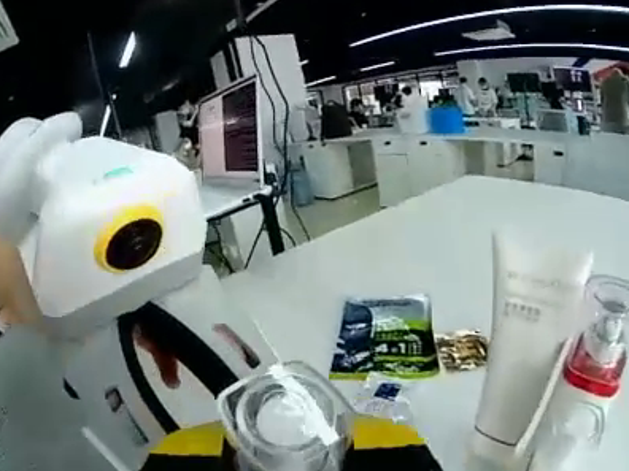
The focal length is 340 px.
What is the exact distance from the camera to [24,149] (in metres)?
0.081

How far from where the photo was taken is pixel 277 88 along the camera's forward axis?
408.0 cm

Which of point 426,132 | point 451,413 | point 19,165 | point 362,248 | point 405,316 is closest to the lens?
point 19,165

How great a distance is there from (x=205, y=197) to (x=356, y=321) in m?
0.466

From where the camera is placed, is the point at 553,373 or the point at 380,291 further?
the point at 380,291

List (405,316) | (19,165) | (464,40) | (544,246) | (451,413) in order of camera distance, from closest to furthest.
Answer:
(19,165) < (544,246) < (451,413) < (405,316) < (464,40)

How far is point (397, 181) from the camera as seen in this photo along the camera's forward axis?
293.2 centimetres

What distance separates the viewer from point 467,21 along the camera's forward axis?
147.49 inches

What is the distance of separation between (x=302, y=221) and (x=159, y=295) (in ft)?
10.339

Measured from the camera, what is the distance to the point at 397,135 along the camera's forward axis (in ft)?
9.123

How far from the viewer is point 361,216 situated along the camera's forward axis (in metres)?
3.083

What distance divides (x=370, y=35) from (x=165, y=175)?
5.427m

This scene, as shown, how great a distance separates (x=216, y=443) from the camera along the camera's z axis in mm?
82

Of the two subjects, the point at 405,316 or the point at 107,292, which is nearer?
the point at 107,292

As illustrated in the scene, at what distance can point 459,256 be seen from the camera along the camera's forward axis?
53.4 cm

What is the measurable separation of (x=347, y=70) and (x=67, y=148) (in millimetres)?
5843

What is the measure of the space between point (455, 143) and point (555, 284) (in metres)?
2.691

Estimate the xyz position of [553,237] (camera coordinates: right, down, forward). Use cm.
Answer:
(46.5, -1.1, 52.9)

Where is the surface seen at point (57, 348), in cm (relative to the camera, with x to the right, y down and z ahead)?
(-10.1, 4.2, 9.8)

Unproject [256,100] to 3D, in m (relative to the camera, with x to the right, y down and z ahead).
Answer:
(-0.108, -0.267, 0.612)

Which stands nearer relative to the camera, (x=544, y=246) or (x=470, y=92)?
(x=544, y=246)

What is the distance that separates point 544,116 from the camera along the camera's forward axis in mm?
2782

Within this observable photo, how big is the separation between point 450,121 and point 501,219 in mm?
2240
